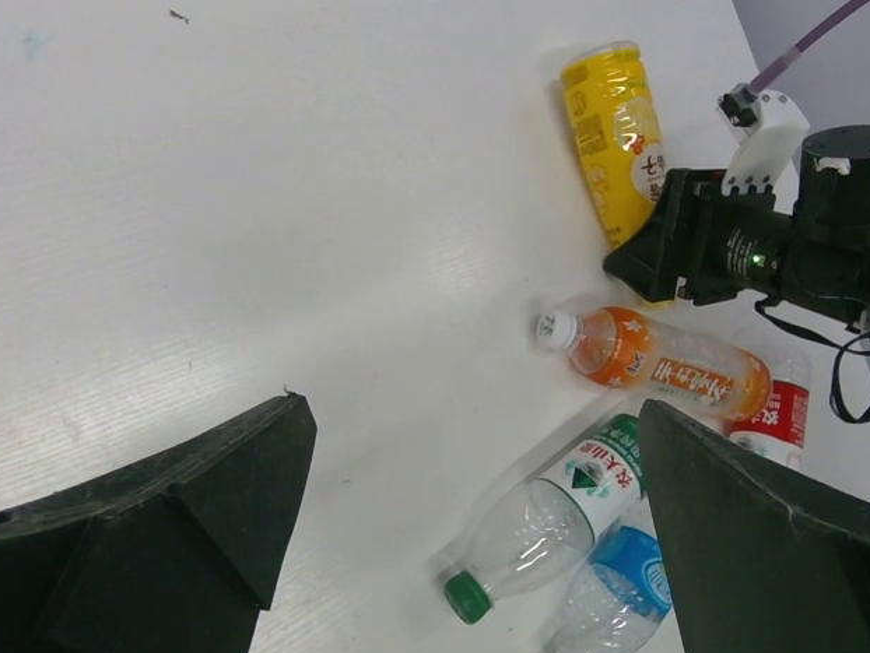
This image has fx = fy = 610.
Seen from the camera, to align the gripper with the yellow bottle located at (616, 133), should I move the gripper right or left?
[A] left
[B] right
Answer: B
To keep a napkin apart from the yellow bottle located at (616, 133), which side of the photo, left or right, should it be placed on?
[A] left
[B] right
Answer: A
